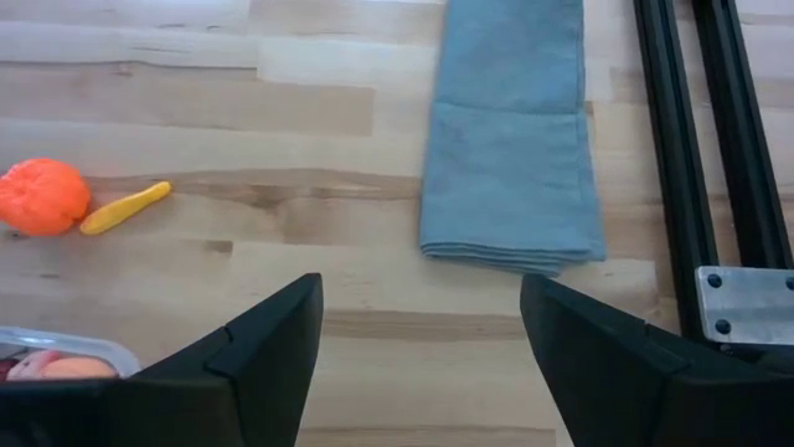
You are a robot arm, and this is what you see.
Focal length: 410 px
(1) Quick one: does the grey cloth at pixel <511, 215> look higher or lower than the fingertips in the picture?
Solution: Higher
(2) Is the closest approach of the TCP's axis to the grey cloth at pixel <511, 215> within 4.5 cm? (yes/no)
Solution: No
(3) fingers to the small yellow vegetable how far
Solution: ~27.8 cm
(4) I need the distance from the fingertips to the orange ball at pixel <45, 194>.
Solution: ~28.5 cm
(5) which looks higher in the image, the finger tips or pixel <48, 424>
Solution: The finger tips
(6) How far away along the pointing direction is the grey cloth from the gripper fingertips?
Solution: ~18.0 cm
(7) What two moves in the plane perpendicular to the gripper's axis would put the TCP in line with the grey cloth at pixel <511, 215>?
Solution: Right by 7.2 cm, down by 4.2 cm
